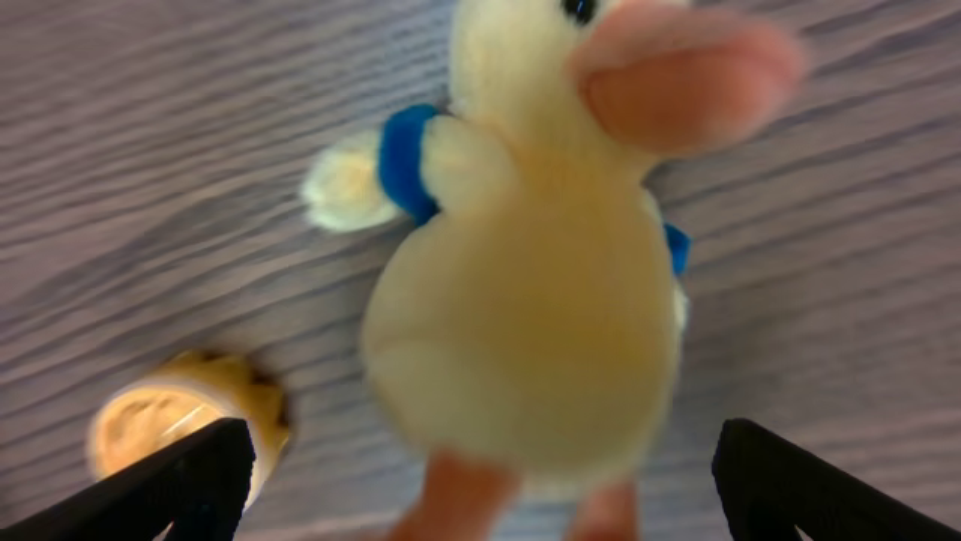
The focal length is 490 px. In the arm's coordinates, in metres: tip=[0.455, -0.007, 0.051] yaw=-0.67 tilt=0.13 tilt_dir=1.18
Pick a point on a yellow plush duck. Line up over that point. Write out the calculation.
Yellow plush duck: pixel (529, 310)
Spot straight below the gripper: (475, 447)
Error right in the image ≈ 0.009 m
Error up in the image ≈ 0.029 m
Image right, in the arm's axes = (cos(yaw), sin(yaw)) = (cos(-0.67), sin(-0.67)) = (0.784, -0.621)
Image up, in the arm's axes = (-sin(yaw), cos(yaw)) = (0.621, 0.784)
Move = error right · image right + error up · image up = 0.009 · (0.784, -0.621) + 0.029 · (0.621, 0.784) = (0.025, 0.017) m
Goal = tip + move = (0.455, -0.007) + (0.025, 0.017) = (0.480, 0.010) m
Length of the move = √(0.025² + 0.017²) = 0.030 m
Lined up before moving (within 0.02 m)? 0.030 ≥ 0.02, so no
